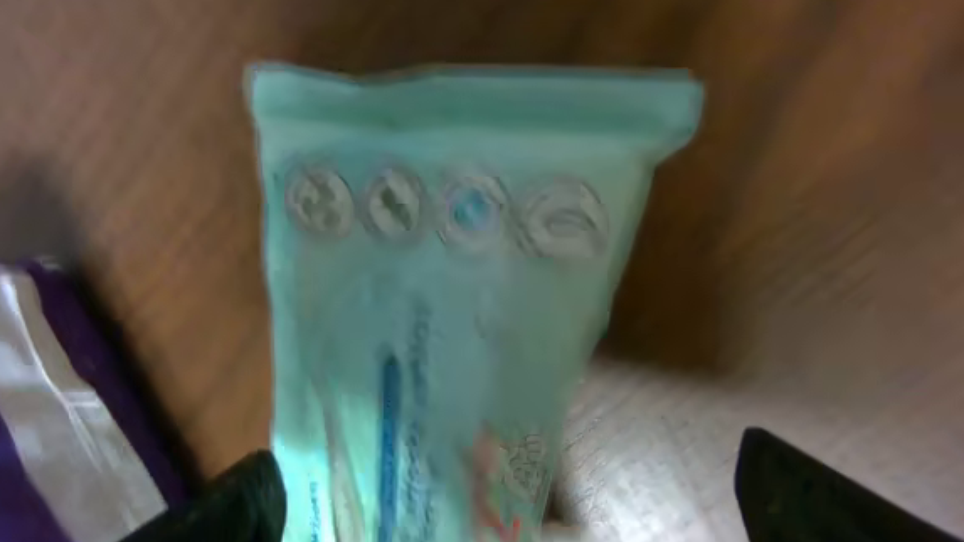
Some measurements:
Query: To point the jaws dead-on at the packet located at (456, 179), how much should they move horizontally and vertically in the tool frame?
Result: It's 0.6 centimeters left and 5.0 centimeters up.
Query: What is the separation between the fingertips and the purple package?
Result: The purple package is 10.5 centimeters away.
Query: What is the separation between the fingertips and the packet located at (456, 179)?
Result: The packet located at (456, 179) is 5.3 centimeters away.
